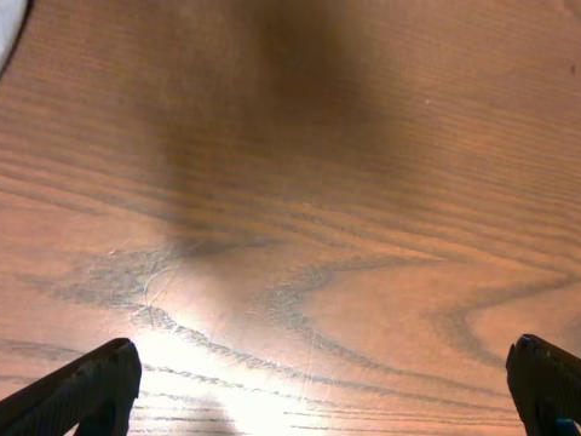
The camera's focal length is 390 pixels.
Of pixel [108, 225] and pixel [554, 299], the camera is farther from pixel [554, 299].
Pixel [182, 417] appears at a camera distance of 22.2 cm.
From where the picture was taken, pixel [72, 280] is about 21.4 cm away.
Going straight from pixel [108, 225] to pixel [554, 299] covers 28.7 cm.
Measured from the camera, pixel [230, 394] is 22.6 cm away.
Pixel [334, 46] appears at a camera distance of 23.3 cm.
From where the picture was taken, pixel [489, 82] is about 24.8 cm away.
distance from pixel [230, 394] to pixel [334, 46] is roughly 21.1 cm
